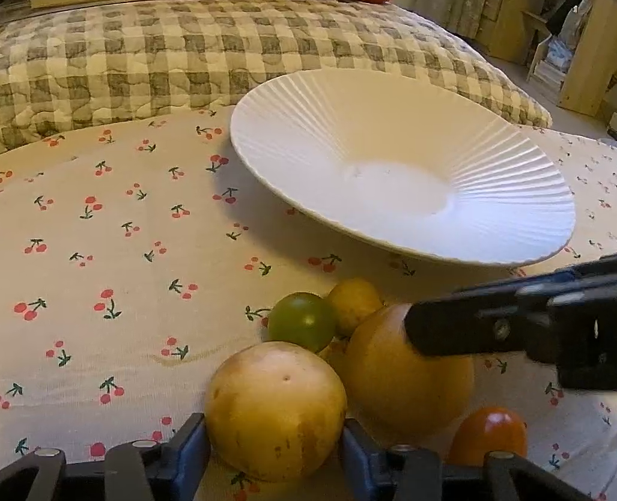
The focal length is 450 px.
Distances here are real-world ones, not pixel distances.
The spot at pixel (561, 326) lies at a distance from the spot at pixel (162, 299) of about 17.4 cm.
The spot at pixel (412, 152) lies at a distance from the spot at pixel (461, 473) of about 25.3 cm.
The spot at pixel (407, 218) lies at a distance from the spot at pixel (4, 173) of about 26.7 cm.
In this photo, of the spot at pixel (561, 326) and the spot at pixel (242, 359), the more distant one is the spot at pixel (242, 359).
